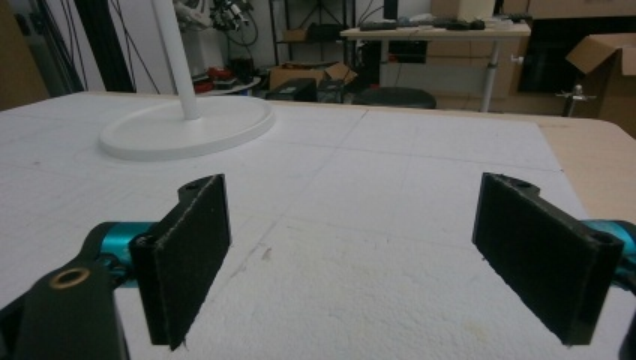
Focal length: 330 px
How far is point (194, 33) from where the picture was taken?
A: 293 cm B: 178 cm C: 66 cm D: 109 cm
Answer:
A
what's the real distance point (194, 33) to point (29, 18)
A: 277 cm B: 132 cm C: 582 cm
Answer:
B
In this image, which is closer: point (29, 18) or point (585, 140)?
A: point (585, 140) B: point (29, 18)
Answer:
A
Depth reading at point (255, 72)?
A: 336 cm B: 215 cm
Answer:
A
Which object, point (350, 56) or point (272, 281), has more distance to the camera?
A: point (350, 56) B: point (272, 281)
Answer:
A
